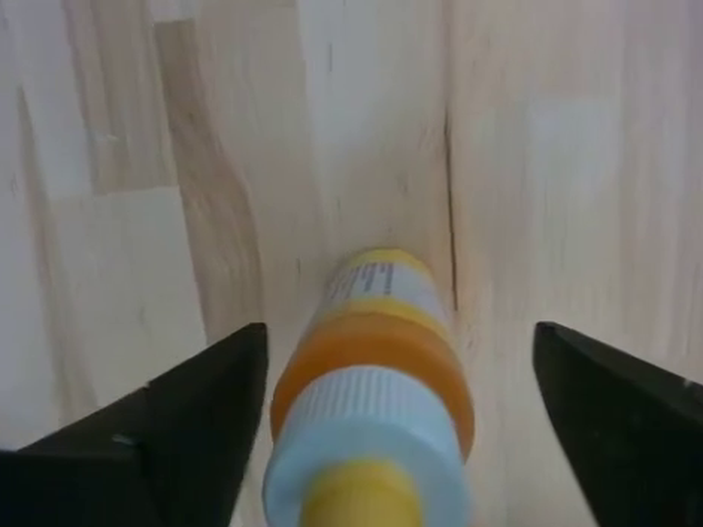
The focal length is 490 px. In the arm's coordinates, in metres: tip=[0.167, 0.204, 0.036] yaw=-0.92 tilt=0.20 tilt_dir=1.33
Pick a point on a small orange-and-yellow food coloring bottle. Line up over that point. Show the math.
Small orange-and-yellow food coloring bottle: at (372, 396)
Spot straight below the gripper: (412, 352)
Offset right in the image ≈ -0.004 m
Offset up in the image ≈ 0.012 m, after correcting for the viewing angle (in raw pixels, the point is below the landing spot)
Image right, in the arm's axes = (cos(yaw), sin(yaw)) = (cos(-0.92), sin(-0.92)) = (0.606, -0.796)
Image up, in the arm's axes = (-sin(yaw), cos(yaw)) = (0.796, 0.606)
Move = offset right × image right + offset up × image up = -0.004 × (0.606, -0.796) + 0.012 × (0.796, 0.606) = (0.007, 0.010) m
Goal = tip + move = (0.167, 0.204) + (0.007, 0.010) = (0.174, 0.214) m
Distance to move = √(0.007² + 0.010²) = 0.012 m
Lined up before moving (within 0.02 m)? 0.012 < 0.02, so yes
